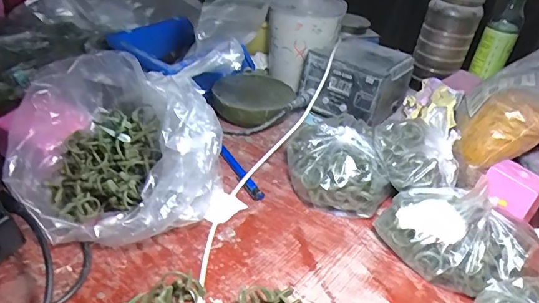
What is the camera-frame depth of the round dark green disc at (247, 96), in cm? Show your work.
Edge pixels: (210, 99), (294, 99)
Physical size across the view ~ 11.5 cm
Size in the image = 294 - 210 = 84 px
Focal length ~ 400 px
Depth = focal length * physical size / size in the image = 400 * 11.5 / 84 = 54.8 cm
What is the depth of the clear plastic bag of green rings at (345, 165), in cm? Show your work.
Edge pixels: (287, 168), (385, 168)
Physical size across the view ~ 10.7 cm
Size in the image = 385 - 287 = 98 px
Depth = focal length * physical size / size in the image = 400 * 10.7 / 98 = 43.7 cm
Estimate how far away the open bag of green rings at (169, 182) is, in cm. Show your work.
Edge pixels: (6, 149), (219, 147)
Physical size across the view ~ 20.1 cm
Size in the image = sqrt((219 - 6)**2 + (149 - 147)**2) = 213 px
Depth = focal length * physical size / size in the image = 400 * 20.1 / 213 = 37.7 cm
